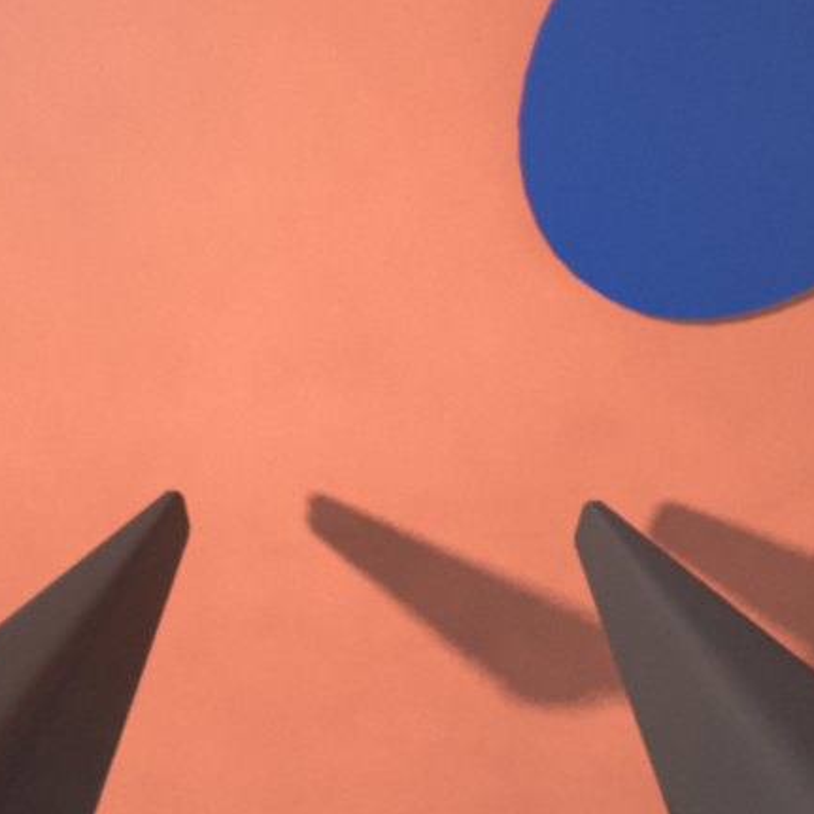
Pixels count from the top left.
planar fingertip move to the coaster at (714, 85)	Right 6.1 cm, up 8.7 cm.
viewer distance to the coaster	9.9 cm.
